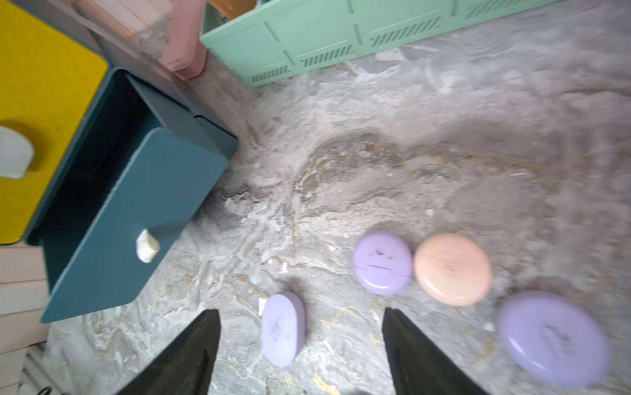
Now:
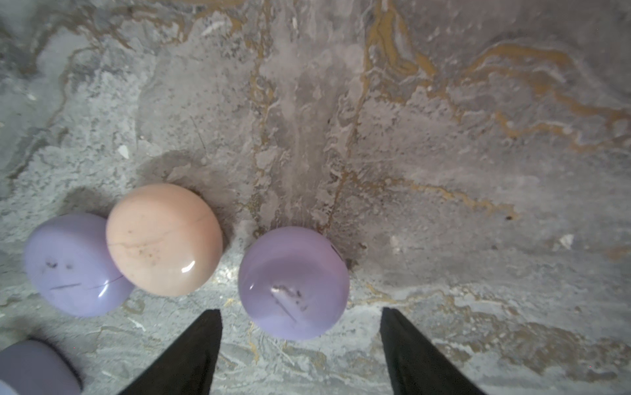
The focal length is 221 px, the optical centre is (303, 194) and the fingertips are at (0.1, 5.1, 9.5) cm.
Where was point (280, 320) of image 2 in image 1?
[543, 351]
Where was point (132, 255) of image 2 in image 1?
[437, 266]
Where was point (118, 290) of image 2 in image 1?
[404, 284]
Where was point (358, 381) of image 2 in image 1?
out of view
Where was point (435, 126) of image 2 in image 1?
out of view
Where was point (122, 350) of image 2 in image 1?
[352, 331]
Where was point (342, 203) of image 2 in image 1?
[596, 295]
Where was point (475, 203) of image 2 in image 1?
out of view
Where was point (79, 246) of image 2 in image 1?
[400, 249]
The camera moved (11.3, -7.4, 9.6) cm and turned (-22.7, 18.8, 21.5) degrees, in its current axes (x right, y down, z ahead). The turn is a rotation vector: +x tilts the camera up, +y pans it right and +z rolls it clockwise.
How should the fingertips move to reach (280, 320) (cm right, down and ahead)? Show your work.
In image 1: (543, 351)
Lens distortion: small
Corrected for the turn = (543, 351) rotated by (22.7, -18.8, -21.5) degrees = (424, 171)
Shift in y = 171 − 320 = -149 px
Pixels from centre = 171 − 194 = -23 px
Depth = (focal length × move down − pixels from centre × move ahead) ÷ shift = (221 × (-7.4) − (-23) × 9.6) ÷ (-149) = (-1635.4 − (-220.8)) ÷ (-149) = -1414.6 ÷ (-149) = 9.5 cm
Right of the camera ≈ -1.0 cm
Down from the camera ≈ 5.1 cm
From the fingertips = (right, down, depth) − fingertips = (-1.0, 5.1, 9.5) − (0.1, 5.1, 9.5) = (-1.1, 0.0, 0.0) cm
If I closed now, would that point be between the fingertips? yes
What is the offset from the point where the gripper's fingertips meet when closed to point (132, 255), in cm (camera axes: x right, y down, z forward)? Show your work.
In image 1: (437, 266)
Lens distortion: small
Corrected for the turn = (437, 266) rotated by (22.7, -18.8, -21.5) degrees = (351, 140)
Shift in x = 351 − 132 = 219 px
Pixels from centre = 351 − 303 = 48 px
Depth = (focal length × move right − pixels from centre × move ahead) ÷ shift = (221 × 11.3 − 48 × 9.6) ÷ 219 = (2497.3 − 460.8) ÷ 219 = 2036.5 ÷ 219 = 9.3 cm
Right of the camera ≈ -7.2 cm
Down from the camera ≈ 2.4 cm
From the fingertips = (right, down, depth) − fingertips = (-7.2, 2.4, 9.3) − (0.1, 5.1, 9.5) = (-7.3, -2.7, -0.2) cm
If I closed now, would that point be between the fingertips? no
